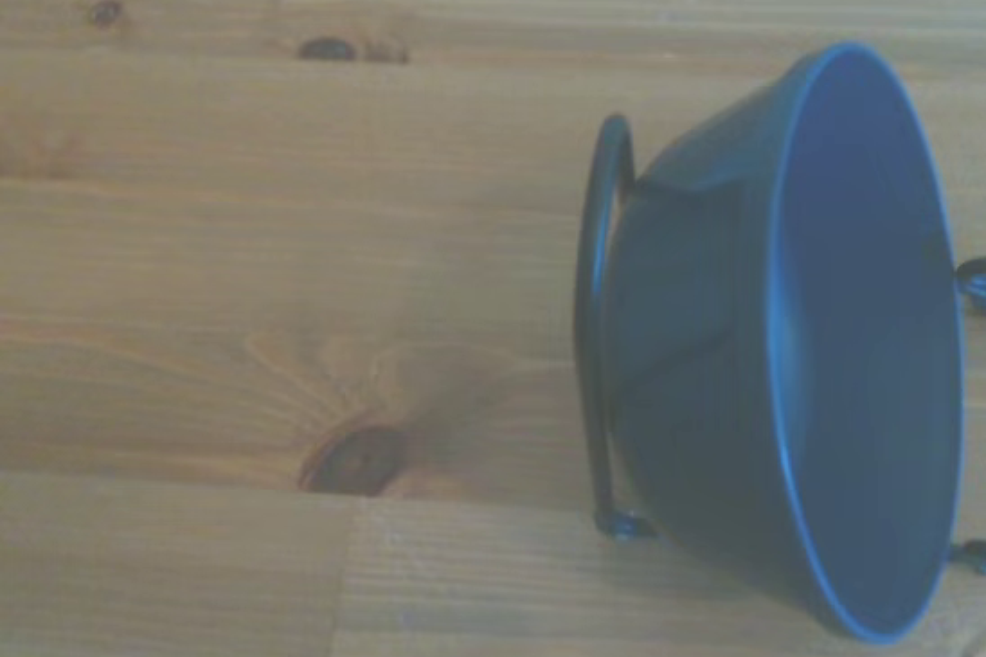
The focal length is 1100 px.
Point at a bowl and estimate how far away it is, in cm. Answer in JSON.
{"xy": [792, 344], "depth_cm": 31.6}
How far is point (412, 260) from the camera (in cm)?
33.5
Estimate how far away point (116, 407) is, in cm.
32.7
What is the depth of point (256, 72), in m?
0.361
